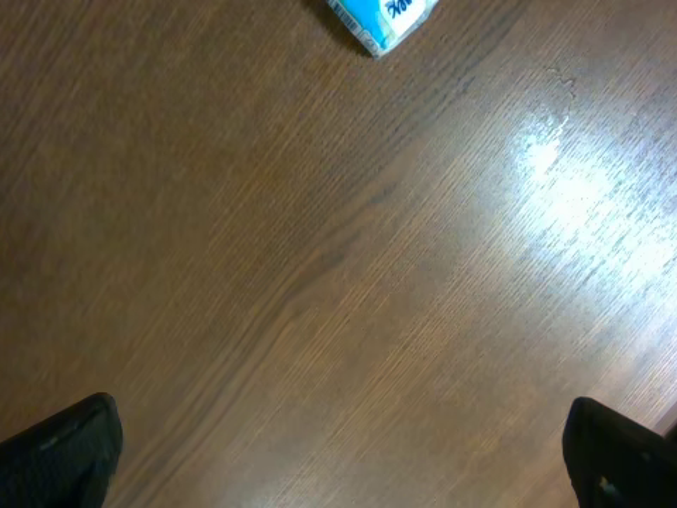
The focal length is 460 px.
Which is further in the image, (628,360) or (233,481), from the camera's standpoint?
(628,360)

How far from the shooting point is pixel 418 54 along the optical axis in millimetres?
260

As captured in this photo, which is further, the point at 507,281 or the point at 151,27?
the point at 507,281

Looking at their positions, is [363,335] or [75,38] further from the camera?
[363,335]

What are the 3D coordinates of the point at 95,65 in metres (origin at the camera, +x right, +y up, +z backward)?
(-0.128, 0.099, -0.238)

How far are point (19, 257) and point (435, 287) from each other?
24.8 cm

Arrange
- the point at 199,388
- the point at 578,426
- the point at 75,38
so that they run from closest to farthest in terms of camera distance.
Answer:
the point at 578,426, the point at 75,38, the point at 199,388

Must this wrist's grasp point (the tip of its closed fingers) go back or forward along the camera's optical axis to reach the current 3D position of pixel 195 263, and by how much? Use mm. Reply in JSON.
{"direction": "forward", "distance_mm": 177}

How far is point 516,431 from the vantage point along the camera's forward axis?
0.341 m

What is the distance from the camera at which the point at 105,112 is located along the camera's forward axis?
0.244 metres

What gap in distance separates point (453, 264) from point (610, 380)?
0.538 feet

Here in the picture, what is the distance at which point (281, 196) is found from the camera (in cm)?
27.0

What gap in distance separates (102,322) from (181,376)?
0.058m

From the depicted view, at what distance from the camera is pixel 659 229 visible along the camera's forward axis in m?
0.315

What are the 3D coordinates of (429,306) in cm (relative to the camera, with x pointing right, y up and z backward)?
(6.0, -3.5, -30.3)

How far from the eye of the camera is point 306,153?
0.265 meters

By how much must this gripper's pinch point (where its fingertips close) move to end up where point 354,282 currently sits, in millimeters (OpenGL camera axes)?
(10, 16, -195)

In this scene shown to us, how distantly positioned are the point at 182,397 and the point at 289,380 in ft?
0.226

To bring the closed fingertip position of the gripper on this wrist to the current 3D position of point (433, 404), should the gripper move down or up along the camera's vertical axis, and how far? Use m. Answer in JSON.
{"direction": "down", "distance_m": 0.072}

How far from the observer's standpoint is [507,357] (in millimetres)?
322

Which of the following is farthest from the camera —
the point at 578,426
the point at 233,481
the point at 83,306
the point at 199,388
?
the point at 233,481

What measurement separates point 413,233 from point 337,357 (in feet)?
0.312

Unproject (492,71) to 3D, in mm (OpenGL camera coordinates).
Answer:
(91, 108, -269)

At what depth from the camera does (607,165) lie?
296 millimetres

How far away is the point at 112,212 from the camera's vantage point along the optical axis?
0.258 meters

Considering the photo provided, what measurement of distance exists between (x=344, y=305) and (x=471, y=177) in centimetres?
11.3

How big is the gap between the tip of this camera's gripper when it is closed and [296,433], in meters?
0.236
